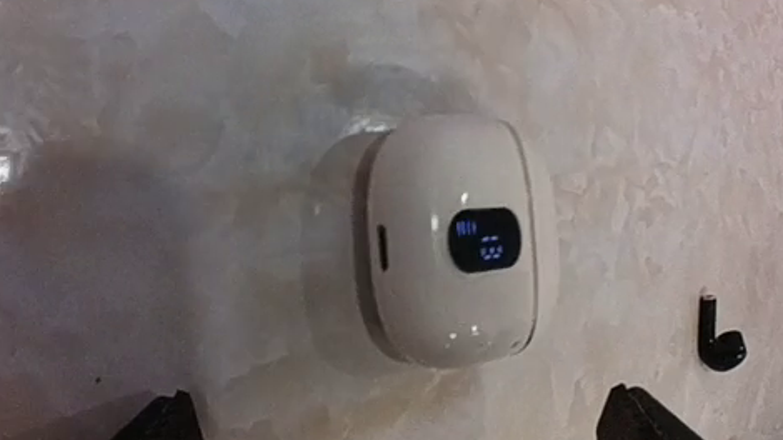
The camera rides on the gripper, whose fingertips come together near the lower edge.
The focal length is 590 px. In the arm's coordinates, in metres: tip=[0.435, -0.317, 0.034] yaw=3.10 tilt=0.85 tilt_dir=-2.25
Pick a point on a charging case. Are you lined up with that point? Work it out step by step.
Charging case: pixel (458, 217)
Spot straight below the gripper: (331, 399)
Offset right in the image ~ 0.015 m
Offset up in the image ~ 0.038 m
Image right, in the arm's axes = (cos(yaw), sin(yaw)) = (cos(3.10), sin(3.10)) = (-0.999, 0.042)
Image up, in the arm's axes = (-sin(yaw), cos(yaw)) = (-0.042, -0.999)
Move = offset right * image right + offset up * image up = 0.015 * (-0.999, 0.042) + 0.038 * (-0.042, -0.999) = (-0.017, -0.037) m
Goal = tip + move = (0.435, -0.317) + (-0.017, -0.037) = (0.418, -0.354) m
Length of the move = sqrt((-0.017)**2 + (-0.037)**2) = 0.041 m
Lined up (within 0.02 m)? 0.041 >= 0.02, so no
